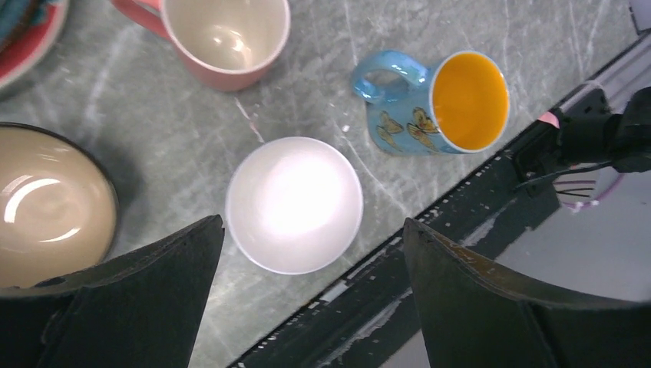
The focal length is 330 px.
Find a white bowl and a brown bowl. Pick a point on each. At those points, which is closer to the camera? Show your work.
White bowl: at (295, 204), depth: about 31.6 cm
Brown bowl: at (46, 203), depth: about 25.8 cm
Compare the depths: 25.8 < 31.6
Answer: brown bowl
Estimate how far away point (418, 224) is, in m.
0.132
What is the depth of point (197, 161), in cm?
31.1
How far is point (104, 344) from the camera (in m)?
0.070
